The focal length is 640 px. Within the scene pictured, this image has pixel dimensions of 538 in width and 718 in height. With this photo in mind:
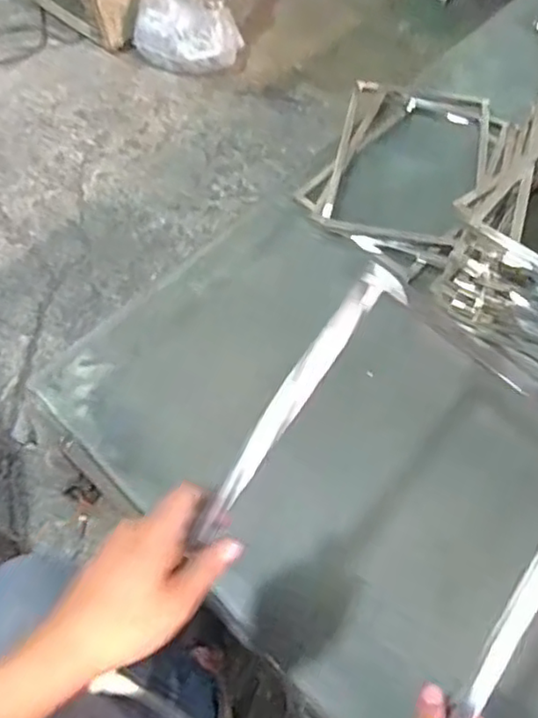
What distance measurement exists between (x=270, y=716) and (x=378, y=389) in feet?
1.508

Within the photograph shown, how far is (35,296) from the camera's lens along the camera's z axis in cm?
127.3

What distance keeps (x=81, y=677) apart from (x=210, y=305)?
2.059ft

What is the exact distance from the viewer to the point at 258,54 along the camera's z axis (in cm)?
153.8

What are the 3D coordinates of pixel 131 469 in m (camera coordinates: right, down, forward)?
(-0.181, 0.142, 0.915)

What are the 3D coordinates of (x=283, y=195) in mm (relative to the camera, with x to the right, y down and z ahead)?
(25, -278, 1058)

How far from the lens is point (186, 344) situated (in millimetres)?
963

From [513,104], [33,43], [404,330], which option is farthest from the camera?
[33,43]

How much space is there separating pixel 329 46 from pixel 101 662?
60.13 inches

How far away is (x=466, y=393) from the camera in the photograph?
0.867 m

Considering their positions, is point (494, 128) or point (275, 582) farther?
point (494, 128)

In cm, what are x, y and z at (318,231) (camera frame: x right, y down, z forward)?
(8.2, -21.0, 102.8)

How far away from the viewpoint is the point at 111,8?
143.6cm

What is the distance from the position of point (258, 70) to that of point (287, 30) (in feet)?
0.662

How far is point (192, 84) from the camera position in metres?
1.486

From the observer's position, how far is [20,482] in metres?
1.133

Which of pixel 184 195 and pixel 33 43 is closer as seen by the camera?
pixel 184 195

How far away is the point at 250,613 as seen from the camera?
796 mm

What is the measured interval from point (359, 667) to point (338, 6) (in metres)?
1.558

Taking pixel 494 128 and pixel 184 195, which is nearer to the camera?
pixel 494 128

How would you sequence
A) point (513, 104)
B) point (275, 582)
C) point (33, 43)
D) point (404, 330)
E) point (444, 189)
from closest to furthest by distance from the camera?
point (275, 582)
point (404, 330)
point (444, 189)
point (513, 104)
point (33, 43)

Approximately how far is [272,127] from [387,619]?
3.464 feet

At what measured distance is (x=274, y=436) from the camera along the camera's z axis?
0.502 meters
